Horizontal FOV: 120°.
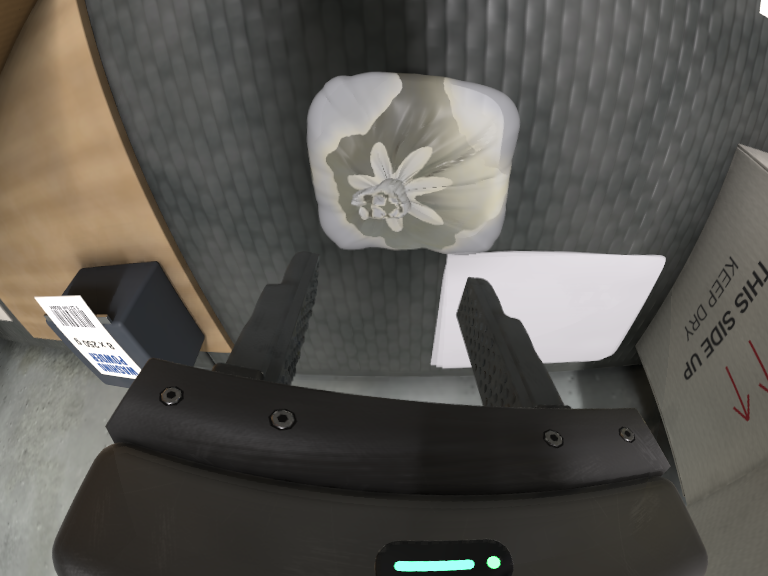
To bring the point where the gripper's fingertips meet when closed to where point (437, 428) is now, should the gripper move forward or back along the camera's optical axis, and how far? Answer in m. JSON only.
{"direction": "back", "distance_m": 0.092}

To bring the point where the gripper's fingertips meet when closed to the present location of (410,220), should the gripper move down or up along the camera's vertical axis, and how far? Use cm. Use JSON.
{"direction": "up", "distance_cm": 3.8}

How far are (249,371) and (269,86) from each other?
0.600ft

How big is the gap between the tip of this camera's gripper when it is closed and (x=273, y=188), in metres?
0.14

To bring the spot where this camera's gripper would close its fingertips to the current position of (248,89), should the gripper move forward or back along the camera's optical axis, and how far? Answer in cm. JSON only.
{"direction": "forward", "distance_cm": 3.7}

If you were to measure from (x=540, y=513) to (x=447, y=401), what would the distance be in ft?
1.20

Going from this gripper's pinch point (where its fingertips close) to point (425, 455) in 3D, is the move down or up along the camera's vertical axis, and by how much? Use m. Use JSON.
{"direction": "down", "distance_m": 0.028}

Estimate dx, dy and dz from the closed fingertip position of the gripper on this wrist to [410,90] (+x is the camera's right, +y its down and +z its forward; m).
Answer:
(0.011, -0.100, 0.016)

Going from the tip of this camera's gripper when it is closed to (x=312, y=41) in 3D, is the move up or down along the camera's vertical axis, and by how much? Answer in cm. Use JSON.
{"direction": "up", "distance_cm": 13.7}

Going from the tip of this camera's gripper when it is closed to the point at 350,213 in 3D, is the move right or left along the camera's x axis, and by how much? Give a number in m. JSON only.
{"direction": "left", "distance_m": 0.023}

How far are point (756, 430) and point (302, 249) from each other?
39.1 cm

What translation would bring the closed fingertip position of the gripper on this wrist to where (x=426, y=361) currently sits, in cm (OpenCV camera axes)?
(4.2, 8.0, 23.2)

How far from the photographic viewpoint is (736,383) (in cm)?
18.9

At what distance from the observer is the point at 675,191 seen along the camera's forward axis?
21.7 centimetres

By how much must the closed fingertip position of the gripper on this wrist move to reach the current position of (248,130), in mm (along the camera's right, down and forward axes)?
(-90, -100, 57)

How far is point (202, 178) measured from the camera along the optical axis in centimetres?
23.5

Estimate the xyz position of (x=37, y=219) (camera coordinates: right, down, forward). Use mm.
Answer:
(-346, -68, 244)

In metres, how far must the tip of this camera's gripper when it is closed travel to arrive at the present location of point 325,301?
0.18

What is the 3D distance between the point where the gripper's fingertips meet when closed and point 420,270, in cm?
14.2

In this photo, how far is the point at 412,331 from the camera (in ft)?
1.14
